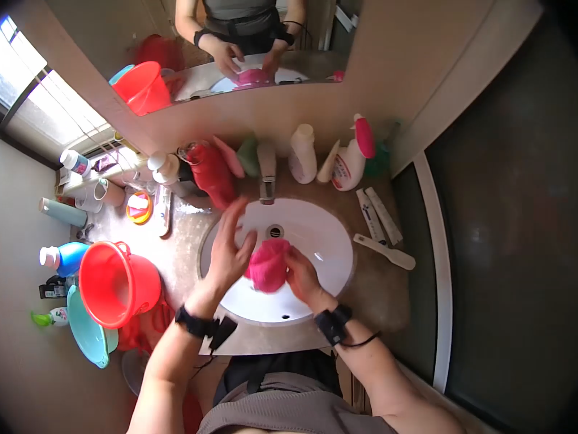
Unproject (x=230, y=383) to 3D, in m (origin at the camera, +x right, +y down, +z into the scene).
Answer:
(-0.149, 0.435, 0.446)

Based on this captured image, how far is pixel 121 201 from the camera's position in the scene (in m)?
0.605

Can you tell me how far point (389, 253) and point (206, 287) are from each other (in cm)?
45.0

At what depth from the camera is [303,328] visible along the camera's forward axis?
0.521 metres

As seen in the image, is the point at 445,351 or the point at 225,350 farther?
the point at 225,350

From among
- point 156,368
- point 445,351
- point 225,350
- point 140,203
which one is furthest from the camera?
point 140,203

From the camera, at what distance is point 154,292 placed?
0.503m

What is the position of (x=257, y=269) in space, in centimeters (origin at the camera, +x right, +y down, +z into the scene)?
(-7.0, 11.8, 48.6)

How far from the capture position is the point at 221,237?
358 millimetres

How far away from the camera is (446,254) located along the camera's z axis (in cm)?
41.1

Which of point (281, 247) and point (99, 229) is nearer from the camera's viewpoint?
point (281, 247)

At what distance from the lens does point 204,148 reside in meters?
0.408

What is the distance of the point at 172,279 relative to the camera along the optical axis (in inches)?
21.96

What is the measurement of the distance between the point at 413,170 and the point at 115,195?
3.111ft

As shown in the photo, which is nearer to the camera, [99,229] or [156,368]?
[156,368]

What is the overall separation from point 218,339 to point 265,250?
216mm

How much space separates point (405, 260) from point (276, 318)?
1.295 feet

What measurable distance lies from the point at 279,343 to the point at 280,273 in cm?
20.4

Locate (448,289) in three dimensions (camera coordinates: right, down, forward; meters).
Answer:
(0.370, 0.164, 0.397)

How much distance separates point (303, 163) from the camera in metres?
0.512

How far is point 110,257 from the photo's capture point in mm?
478

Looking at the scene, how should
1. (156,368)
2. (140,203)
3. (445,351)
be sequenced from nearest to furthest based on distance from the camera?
(156,368) → (445,351) → (140,203)

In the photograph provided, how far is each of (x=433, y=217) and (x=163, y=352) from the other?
24.55 inches
